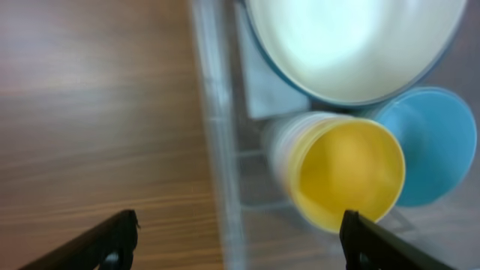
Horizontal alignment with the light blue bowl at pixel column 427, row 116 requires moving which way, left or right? right
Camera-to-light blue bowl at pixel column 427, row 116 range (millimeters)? around 272 mm
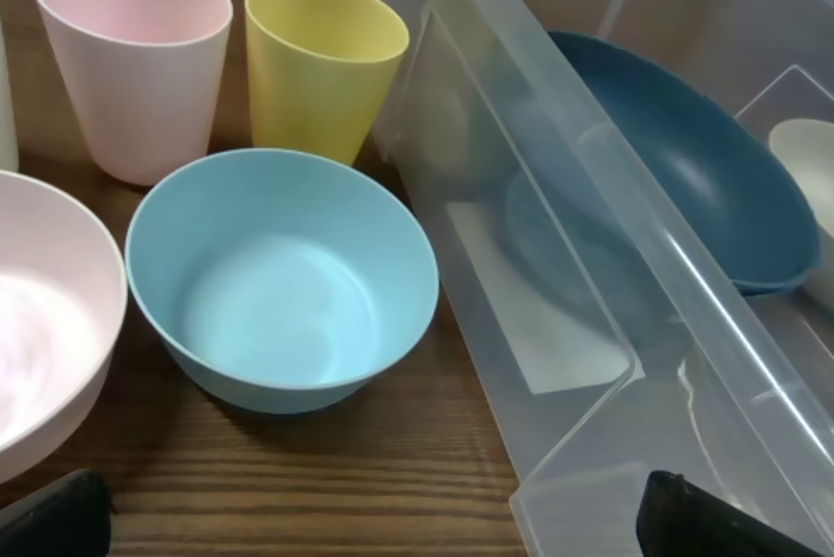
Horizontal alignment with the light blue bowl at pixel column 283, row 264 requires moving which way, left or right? left
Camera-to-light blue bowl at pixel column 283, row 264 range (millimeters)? around 266 mm
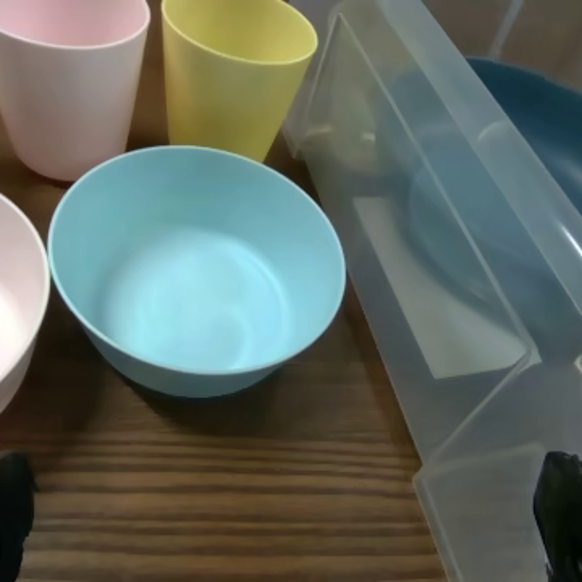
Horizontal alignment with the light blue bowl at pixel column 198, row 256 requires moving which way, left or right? left
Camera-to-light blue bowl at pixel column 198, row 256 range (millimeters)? around 266 mm
